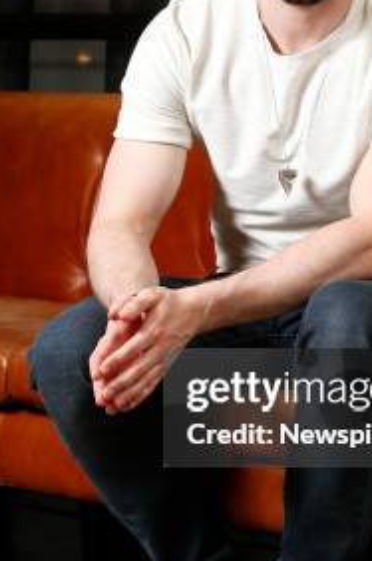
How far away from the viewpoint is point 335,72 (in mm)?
2177

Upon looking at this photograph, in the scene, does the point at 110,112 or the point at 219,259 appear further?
the point at 110,112

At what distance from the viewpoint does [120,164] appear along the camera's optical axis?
88.5 inches

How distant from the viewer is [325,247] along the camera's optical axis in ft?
6.68

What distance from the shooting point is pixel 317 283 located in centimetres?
205

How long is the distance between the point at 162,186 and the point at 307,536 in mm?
558

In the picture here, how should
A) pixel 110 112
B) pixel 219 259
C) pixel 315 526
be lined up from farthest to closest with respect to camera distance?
pixel 110 112 → pixel 219 259 → pixel 315 526

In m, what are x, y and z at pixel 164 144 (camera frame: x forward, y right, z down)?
(2.24, -0.03, -0.19)

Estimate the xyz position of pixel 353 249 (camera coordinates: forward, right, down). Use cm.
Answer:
(203, 22, -4)

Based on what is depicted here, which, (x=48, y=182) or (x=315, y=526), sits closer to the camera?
(x=315, y=526)

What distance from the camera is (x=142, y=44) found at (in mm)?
2286

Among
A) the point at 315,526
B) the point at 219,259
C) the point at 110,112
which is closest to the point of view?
the point at 315,526

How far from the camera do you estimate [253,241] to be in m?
2.24

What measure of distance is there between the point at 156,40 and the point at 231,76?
13cm

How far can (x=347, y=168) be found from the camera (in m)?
2.15

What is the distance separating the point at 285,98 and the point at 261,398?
17.3 inches

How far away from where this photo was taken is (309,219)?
219 cm

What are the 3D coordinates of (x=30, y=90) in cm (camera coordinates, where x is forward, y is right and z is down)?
(342, -34, -41)

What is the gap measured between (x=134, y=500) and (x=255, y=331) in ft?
0.92

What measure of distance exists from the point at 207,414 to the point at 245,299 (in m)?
0.16

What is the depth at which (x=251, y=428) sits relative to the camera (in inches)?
80.0

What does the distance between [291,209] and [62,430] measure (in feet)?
1.44

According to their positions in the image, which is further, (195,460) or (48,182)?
(48,182)
